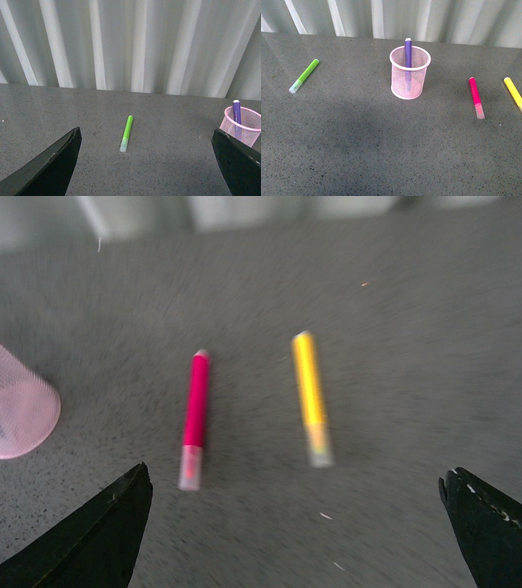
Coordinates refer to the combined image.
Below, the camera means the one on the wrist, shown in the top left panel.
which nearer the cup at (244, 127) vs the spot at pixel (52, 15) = cup at (244, 127)
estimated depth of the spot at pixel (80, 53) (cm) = 63.7
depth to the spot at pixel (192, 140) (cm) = 45.1
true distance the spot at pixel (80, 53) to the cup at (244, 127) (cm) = 58.4
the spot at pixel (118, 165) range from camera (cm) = 37.2
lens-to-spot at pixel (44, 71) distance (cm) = 68.2
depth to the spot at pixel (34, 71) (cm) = 64.8
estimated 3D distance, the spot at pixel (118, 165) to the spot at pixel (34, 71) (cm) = 52.3
